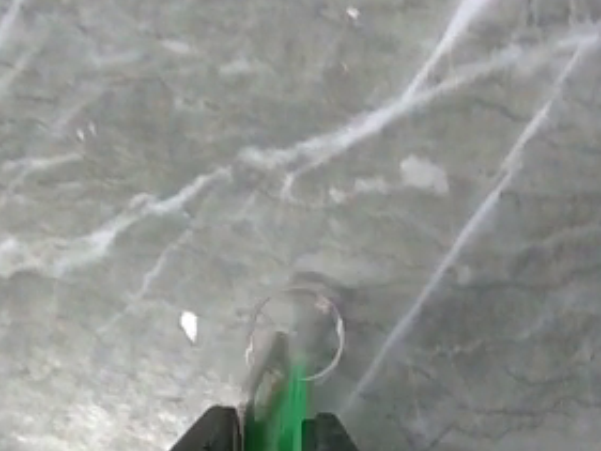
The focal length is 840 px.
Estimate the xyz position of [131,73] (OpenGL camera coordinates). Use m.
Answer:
(-0.032, 0.028, -0.163)

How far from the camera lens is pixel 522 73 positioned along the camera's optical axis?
0.140 metres

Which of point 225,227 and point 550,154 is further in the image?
point 225,227

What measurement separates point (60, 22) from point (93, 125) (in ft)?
0.066

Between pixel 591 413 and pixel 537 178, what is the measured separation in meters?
0.041

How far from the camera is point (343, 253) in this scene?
15.3cm

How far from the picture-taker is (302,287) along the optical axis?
0.156m

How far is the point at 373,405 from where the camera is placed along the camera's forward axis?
0.504 feet

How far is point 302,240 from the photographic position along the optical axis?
0.508 feet

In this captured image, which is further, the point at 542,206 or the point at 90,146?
the point at 90,146

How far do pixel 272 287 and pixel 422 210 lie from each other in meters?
0.032

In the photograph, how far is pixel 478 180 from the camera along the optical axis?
144 mm

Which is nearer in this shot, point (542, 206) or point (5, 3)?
point (542, 206)

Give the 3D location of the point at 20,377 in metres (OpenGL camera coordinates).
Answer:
(-0.060, -0.033, -0.179)

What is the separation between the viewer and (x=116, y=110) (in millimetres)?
165

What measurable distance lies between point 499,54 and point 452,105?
0.011 metres

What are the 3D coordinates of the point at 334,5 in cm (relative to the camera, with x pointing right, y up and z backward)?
(0.6, 3.7, -14.9)

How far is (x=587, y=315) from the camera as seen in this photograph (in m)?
0.140

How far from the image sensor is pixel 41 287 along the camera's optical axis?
6.88 inches

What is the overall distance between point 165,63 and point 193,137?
1.5 centimetres

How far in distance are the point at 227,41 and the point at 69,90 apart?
3.5cm
